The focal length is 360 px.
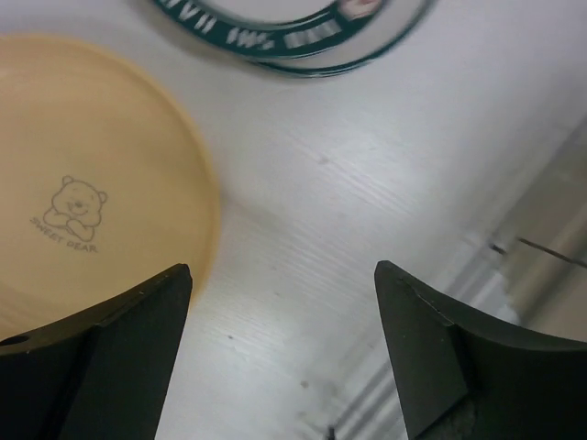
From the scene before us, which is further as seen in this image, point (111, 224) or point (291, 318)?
point (291, 318)

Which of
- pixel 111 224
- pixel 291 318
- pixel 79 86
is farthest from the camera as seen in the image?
pixel 291 318

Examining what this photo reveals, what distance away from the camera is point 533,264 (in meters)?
0.25

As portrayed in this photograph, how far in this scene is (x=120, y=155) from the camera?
235 millimetres

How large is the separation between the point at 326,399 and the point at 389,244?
0.437 feet

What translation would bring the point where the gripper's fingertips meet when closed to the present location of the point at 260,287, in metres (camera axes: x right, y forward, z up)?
(-0.020, 0.117, -0.028)

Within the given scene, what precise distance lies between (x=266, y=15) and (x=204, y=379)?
0.26 metres

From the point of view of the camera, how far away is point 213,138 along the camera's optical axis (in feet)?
0.80

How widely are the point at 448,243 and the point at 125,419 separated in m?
0.24

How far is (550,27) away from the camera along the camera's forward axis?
25.3 cm

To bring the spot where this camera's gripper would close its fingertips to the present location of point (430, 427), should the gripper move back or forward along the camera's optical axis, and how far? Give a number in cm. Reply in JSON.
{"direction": "back", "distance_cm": 5.8}

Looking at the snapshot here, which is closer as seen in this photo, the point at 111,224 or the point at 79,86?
the point at 79,86

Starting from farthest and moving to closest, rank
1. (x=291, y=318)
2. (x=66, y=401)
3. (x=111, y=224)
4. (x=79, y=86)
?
(x=291, y=318) > (x=111, y=224) > (x=79, y=86) > (x=66, y=401)

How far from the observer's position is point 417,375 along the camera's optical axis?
100 mm

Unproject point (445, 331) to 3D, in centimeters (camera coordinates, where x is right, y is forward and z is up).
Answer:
(3.3, 8.0, -2.4)

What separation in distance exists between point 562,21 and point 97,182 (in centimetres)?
34.0

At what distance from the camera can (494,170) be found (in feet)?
0.88

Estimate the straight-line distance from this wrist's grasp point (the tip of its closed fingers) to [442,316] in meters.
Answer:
0.07

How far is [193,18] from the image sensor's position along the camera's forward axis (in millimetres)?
203

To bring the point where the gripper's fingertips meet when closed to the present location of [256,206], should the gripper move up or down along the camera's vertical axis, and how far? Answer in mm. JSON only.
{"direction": "up", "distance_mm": 30}

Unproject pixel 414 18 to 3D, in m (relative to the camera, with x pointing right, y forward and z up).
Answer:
(0.079, 0.238, 0.135)

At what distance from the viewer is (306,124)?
9.79 inches

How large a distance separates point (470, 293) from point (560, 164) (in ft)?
0.39

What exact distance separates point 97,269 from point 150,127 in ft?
0.34

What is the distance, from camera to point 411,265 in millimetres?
274

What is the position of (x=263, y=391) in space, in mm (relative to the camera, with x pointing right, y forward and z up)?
(-25, 280, -131)

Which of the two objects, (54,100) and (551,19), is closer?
(54,100)
